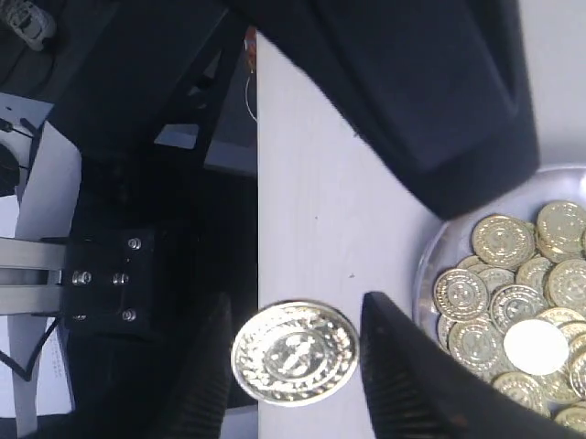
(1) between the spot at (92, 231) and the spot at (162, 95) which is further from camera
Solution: The spot at (162, 95)
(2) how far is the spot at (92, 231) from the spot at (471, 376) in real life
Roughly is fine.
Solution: Roughly 0.30 m
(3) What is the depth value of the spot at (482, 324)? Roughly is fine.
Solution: Roughly 0.30 m
